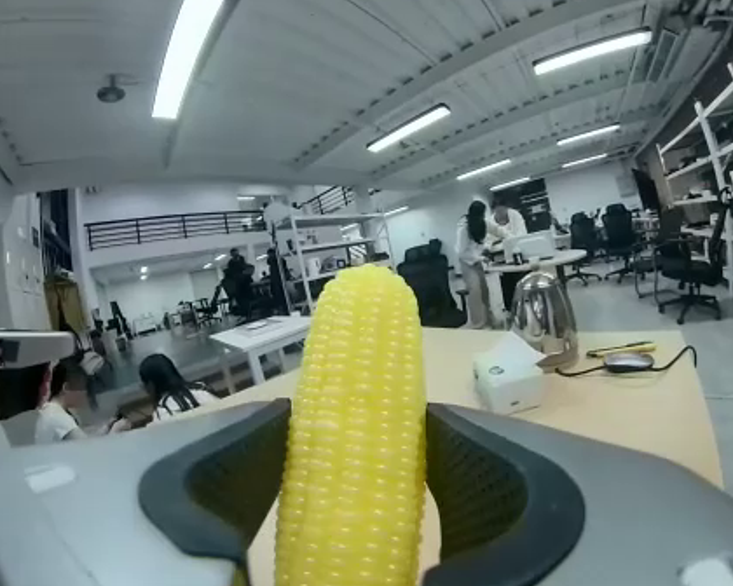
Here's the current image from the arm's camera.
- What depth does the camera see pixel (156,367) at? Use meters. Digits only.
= 1.10
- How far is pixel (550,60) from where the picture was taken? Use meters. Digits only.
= 1.54
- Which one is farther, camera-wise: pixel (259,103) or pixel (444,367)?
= pixel (259,103)
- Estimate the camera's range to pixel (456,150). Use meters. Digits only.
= 4.16
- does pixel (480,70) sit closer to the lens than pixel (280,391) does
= no
